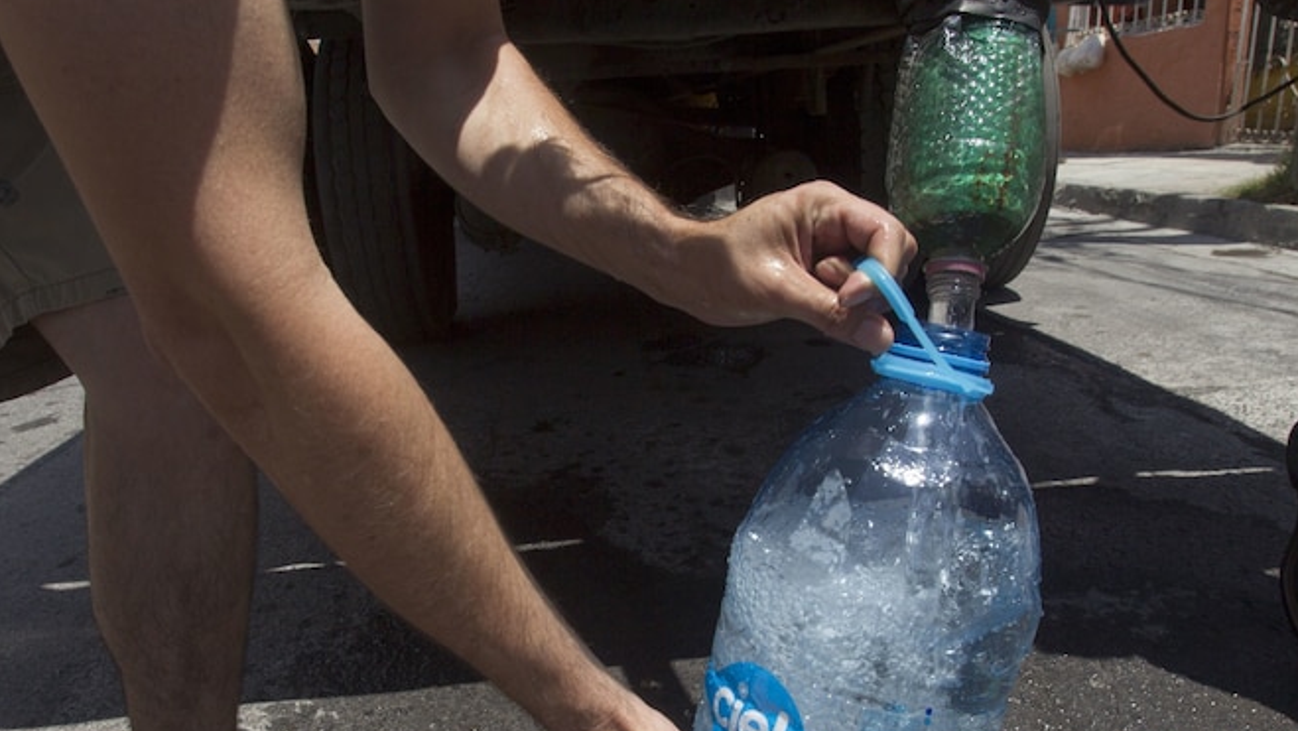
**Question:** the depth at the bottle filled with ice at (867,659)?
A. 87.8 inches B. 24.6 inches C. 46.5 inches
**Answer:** B. 24.6 inches

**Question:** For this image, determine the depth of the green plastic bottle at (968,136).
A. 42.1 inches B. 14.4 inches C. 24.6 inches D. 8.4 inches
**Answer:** C. 24.6 inches

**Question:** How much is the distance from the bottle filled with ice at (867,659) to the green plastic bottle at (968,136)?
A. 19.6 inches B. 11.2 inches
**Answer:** B. 11.2 inches

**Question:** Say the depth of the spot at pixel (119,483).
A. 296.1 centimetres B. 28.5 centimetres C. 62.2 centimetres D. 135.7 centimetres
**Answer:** C. 62.2 centimetres

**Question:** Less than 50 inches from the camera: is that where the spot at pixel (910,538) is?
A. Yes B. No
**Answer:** A. Yes

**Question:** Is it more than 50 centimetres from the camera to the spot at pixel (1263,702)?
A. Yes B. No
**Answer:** A. Yes

